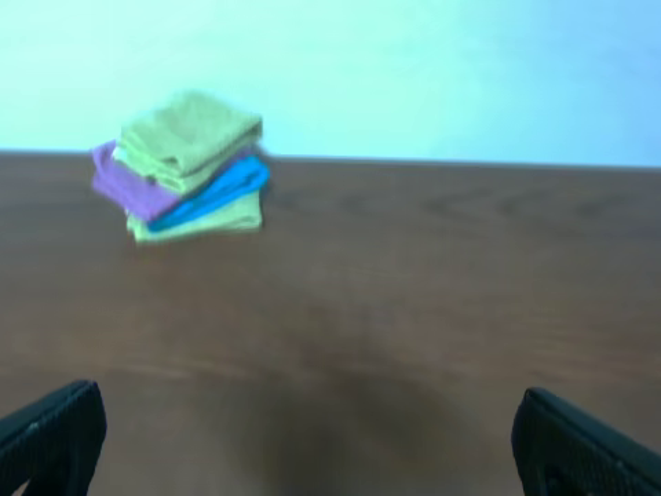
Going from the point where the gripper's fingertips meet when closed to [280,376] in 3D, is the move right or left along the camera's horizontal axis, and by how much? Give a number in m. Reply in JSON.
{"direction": "left", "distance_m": 0.039}

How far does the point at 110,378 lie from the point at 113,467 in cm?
7.9

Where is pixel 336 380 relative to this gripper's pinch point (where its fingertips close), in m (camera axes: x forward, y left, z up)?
(0.301, -0.011, -0.084)

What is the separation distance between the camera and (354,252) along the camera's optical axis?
51.2 cm

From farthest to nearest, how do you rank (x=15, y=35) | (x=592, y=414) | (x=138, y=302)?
1. (x=15, y=35)
2. (x=138, y=302)
3. (x=592, y=414)

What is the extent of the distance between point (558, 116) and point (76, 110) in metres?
0.693

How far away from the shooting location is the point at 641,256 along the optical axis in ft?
1.771

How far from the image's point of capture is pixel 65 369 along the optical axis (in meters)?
0.382

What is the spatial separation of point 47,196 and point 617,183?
2.531 feet

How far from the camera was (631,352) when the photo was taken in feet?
1.449

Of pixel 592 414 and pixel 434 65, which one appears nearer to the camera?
pixel 592 414

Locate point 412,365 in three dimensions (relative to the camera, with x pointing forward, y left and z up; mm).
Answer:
(413, -74, -108)

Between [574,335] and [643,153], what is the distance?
415 millimetres

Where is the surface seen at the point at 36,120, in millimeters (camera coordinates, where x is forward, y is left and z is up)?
(624, 428, 185)

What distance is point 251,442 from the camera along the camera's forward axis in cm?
35.2

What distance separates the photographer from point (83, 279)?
0.457 meters

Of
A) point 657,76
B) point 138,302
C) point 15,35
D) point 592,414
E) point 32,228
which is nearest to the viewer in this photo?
point 592,414

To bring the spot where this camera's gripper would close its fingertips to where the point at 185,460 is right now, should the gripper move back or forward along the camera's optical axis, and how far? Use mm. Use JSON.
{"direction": "forward", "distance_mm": 243}

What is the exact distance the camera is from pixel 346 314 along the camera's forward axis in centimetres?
44.9

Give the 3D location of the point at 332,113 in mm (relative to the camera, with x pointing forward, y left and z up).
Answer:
(644, -2, 192)

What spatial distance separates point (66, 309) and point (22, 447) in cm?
42.1

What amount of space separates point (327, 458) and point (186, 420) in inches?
4.65

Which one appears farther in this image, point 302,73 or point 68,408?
point 302,73

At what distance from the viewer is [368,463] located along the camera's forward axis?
34.8cm

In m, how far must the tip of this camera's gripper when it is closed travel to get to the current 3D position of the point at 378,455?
0.292

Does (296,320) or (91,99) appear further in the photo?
(91,99)

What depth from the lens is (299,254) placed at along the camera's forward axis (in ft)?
1.655
